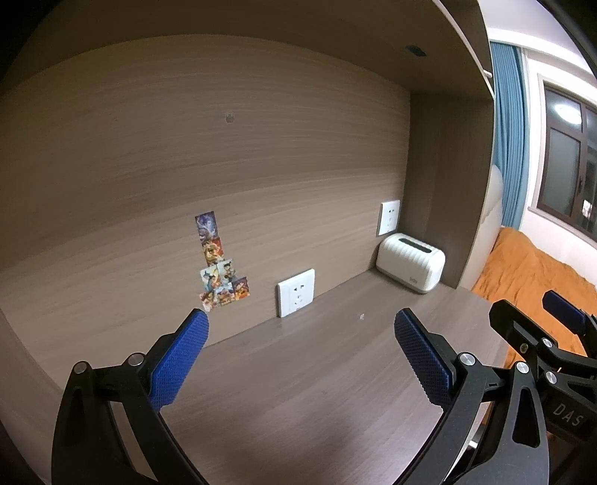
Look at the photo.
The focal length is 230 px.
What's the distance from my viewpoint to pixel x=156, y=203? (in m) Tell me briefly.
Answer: 0.241 meters or so.
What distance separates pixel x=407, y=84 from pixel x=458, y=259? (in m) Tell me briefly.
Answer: approx 0.453 meters
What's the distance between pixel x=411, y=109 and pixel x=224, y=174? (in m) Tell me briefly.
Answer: 0.508 meters
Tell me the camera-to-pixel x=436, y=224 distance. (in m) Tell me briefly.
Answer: Depth: 0.519 meters.
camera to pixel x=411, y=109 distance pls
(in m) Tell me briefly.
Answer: 0.465 meters.
